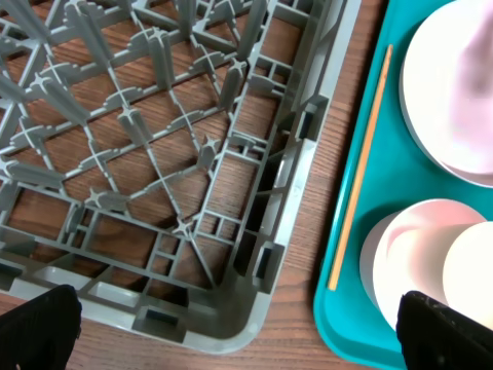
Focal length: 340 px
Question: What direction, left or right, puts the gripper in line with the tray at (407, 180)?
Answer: right

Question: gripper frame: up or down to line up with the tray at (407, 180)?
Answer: down

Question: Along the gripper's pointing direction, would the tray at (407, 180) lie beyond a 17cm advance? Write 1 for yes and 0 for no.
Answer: 1

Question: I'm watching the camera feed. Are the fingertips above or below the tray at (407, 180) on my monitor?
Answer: below

